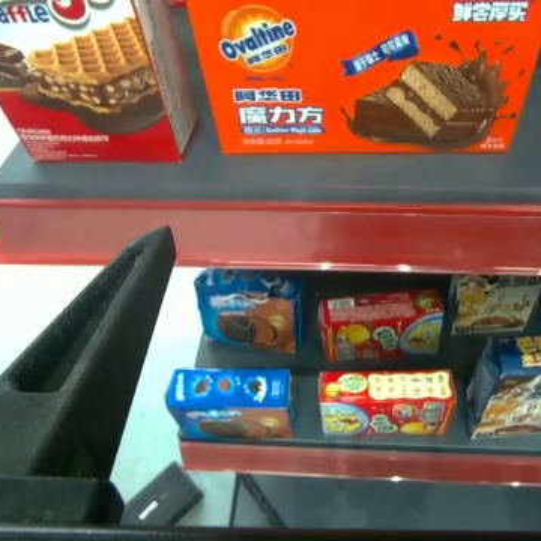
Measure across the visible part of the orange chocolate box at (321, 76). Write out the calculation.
Actual size ≈ 16.6 cm
Edge pixels: (205, 76), (531, 76)
Size in pixels = 531 - 205 = 326 px
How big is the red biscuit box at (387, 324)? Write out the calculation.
Actual size ≈ 14.1 cm
Edge pixels: (321, 329), (441, 321)
Size in pixels = √((441 - 321)² + (329 - 321)²) = 120 px
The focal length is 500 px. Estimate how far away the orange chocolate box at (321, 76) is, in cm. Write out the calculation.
Distance = focal length × actual size / size in pixels = 500 × 16.6 / 326 = 25.5 cm
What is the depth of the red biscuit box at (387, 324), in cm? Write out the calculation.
Distance = focal length × actual size / size in pixels = 500 × 14.1 / 120 = 58.8 cm
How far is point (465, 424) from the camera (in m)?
0.585
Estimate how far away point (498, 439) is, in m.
0.570
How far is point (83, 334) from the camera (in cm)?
9.2
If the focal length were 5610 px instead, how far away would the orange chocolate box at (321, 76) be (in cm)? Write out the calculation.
Distance = focal length × actual size / size in pixels = 5610 × 16.6 / 326 = 285.7 cm
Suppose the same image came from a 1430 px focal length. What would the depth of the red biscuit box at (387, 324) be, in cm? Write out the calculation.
Distance = focal length × actual size / size in pixels = 1430 × 14.1 / 120 = 168.0 cm
